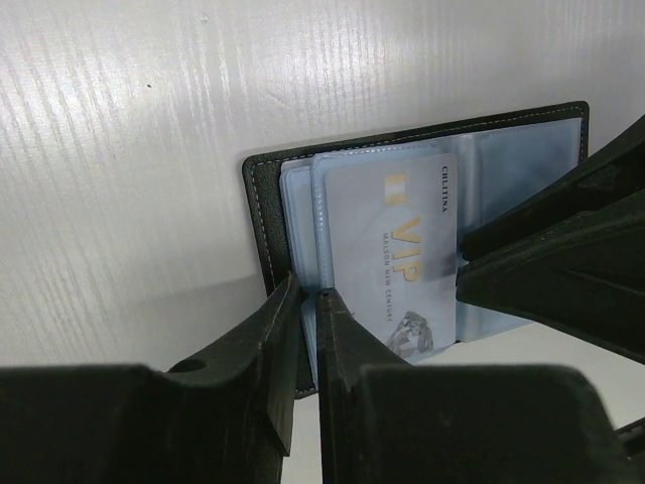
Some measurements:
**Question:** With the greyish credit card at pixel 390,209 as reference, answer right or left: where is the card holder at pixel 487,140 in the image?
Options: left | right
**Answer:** right

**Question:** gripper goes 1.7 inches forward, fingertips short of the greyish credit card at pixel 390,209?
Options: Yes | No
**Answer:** No

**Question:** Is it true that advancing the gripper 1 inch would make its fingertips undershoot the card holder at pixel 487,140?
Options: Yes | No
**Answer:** Yes

